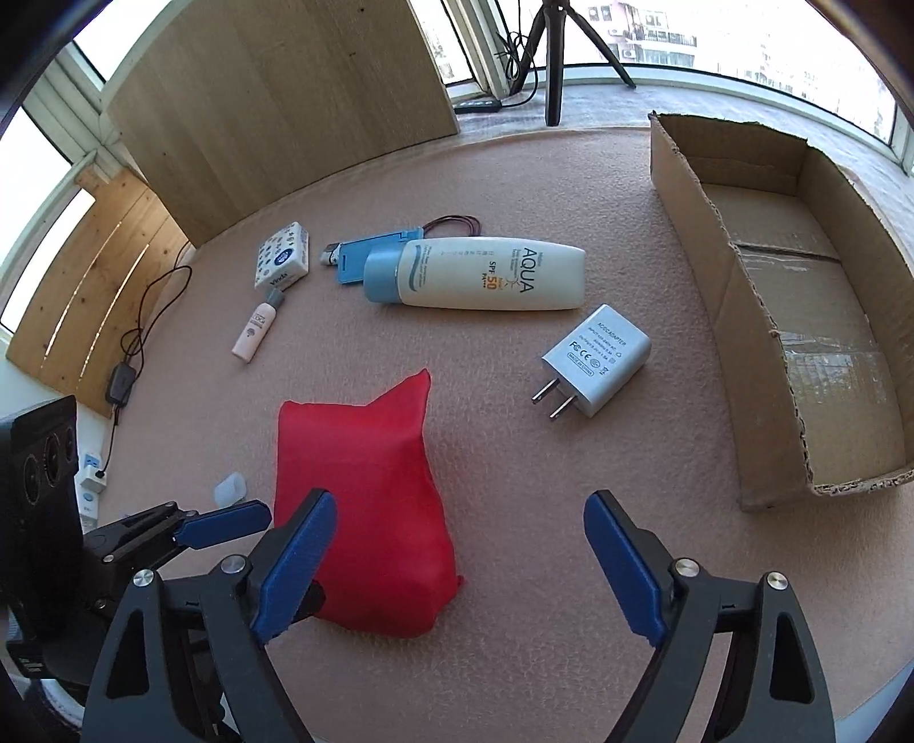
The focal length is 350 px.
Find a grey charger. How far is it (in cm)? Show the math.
Pixel: (594, 366)
Edges: (560, 340), (615, 394)
Size in the image = sqrt((615 - 560)**2 + (394 - 340)**2) = 77 px
Actual size ~ 3.7 cm
Depth = focal length * actual size / size in the image = 350 * 3.7 / 77 = 16.8 cm
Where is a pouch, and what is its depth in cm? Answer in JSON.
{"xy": [359, 514], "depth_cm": 13.8}
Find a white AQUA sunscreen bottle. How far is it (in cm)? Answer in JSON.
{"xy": [480, 274], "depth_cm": 19.7}
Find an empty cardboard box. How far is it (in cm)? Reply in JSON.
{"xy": [742, 319], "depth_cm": 11.6}
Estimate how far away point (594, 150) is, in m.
0.253
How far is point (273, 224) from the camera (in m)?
0.393
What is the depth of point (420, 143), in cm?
35.6
